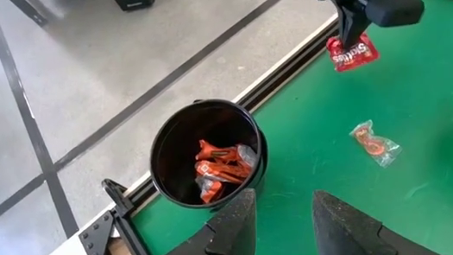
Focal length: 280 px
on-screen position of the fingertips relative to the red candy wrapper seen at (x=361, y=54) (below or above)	below
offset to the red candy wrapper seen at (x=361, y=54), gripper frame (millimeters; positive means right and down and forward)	(+153, -51, +379)
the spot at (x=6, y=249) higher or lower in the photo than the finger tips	lower
